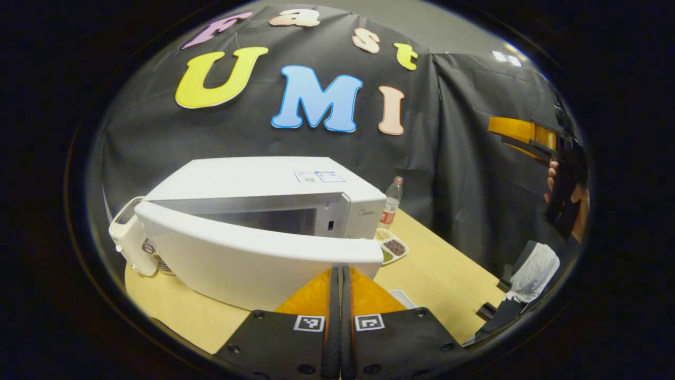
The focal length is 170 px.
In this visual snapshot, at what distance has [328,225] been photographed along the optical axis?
0.998ft

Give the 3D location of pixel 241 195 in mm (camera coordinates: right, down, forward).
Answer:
(-136, 3, 210)

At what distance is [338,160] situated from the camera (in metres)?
0.714

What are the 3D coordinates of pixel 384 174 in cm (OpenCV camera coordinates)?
(23.8, -11.0, 83.2)

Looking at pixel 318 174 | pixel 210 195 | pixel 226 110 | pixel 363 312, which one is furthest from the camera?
pixel 226 110

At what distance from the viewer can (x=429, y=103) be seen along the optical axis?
2.488 feet

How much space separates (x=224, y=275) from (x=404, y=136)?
940 mm

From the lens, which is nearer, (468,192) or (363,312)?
(363,312)

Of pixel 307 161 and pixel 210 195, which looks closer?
pixel 210 195

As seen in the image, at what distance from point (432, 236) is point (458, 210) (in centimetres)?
35.7

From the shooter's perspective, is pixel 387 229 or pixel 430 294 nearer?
pixel 430 294

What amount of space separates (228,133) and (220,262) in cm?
53.1

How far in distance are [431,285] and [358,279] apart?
17.06 inches

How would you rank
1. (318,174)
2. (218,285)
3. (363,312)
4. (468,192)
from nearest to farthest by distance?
(363,312), (218,285), (318,174), (468,192)

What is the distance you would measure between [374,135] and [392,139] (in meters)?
0.114

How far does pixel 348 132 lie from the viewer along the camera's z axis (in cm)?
69.0

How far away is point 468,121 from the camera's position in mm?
640

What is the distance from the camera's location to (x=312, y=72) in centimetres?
50.4

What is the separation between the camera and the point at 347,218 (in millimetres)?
275

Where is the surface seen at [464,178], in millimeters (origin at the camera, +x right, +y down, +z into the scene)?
(700, -95, 733)

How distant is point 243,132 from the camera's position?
1.604ft

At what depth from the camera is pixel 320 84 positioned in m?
0.542

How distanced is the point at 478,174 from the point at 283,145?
1.001 metres
